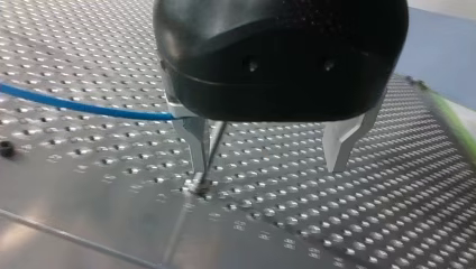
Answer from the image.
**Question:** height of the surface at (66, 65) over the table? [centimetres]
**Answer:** 0.0cm.

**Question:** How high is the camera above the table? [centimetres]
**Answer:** 18.0cm.

